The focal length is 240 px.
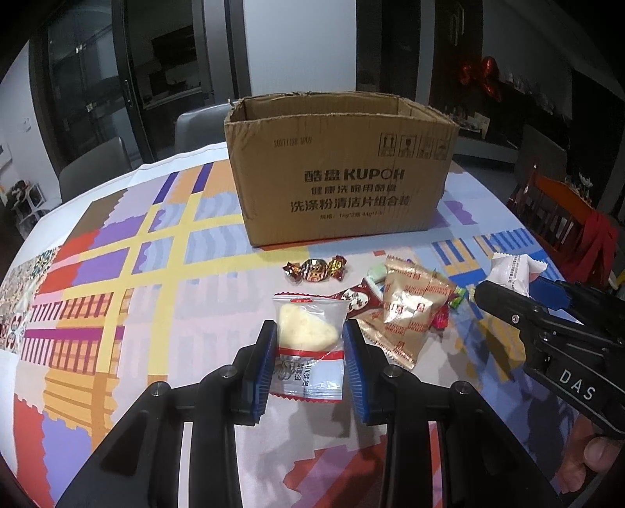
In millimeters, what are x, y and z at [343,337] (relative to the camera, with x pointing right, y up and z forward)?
(16, -35, 112)

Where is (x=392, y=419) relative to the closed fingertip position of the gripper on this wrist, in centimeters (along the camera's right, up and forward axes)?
(2.4, -0.9, -7.6)

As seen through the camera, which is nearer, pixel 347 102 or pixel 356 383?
pixel 356 383

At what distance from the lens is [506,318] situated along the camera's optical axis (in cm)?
9.9

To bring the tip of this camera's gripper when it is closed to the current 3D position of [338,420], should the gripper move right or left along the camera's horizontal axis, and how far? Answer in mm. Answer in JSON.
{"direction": "right", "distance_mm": 23}

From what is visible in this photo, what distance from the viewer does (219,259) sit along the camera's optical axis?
0.888 ft

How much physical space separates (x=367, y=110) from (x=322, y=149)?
16.8cm

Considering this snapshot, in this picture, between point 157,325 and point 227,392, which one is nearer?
point 227,392

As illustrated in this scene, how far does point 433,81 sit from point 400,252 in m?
2.483

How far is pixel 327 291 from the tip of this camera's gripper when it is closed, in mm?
108

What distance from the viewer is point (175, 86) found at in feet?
7.405

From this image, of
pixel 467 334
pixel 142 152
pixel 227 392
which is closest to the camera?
pixel 227 392

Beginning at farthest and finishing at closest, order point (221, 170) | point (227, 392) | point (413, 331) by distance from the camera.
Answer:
1. point (221, 170)
2. point (413, 331)
3. point (227, 392)

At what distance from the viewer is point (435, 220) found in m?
0.308

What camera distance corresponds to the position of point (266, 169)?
0.202 m

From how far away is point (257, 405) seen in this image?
0.064 m

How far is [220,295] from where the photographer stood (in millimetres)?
237

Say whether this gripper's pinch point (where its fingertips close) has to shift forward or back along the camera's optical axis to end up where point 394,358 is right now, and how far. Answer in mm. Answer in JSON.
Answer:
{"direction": "forward", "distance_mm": 54}

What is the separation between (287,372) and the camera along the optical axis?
102mm

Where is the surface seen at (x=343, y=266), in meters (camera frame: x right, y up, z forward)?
(0.034, -0.001, 0.242)

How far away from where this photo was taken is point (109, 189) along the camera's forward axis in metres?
0.473

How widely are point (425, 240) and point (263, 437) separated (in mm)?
279

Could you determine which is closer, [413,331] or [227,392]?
[227,392]

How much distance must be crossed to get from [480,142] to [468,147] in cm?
17.9

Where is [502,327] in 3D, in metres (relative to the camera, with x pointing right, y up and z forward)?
(0.210, -0.067, 0.192)

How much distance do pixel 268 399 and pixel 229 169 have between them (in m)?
0.424

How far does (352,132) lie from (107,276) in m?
0.365
